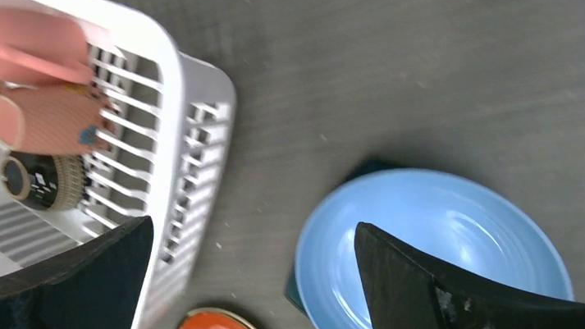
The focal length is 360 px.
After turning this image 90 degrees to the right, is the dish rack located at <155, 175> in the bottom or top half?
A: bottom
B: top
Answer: B: top
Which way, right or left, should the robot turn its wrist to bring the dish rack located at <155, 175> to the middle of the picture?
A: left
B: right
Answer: A: left
